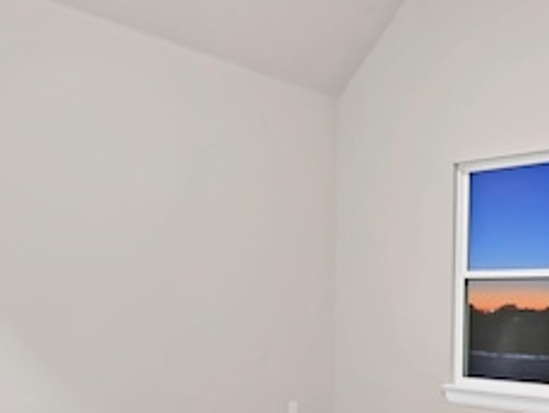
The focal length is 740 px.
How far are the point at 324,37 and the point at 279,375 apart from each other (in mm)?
2251

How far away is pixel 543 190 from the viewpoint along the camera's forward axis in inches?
173

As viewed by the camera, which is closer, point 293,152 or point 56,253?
point 56,253

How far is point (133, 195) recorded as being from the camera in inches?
169

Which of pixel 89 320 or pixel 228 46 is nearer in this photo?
pixel 89 320

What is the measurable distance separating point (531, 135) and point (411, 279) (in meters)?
1.20

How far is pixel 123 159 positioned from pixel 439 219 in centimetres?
198

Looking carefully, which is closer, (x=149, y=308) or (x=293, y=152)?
(x=149, y=308)

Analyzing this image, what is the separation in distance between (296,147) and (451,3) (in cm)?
136

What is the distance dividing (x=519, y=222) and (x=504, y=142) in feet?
1.61

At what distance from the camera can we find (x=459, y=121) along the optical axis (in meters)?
4.72

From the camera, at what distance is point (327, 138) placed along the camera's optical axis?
5425 mm

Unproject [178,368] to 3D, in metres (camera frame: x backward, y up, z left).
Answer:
(-4.39, -0.97, 0.56)

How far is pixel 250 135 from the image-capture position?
494 centimetres

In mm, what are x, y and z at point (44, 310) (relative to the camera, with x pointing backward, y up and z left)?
(-3876, -549, 1160)

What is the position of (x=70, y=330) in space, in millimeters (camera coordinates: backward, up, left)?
(-3958, -663, 1057)

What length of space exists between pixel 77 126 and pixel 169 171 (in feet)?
1.95

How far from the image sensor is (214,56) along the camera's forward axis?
4.78 m

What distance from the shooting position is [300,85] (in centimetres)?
528

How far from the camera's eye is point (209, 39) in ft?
15.3

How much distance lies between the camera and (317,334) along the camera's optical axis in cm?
517
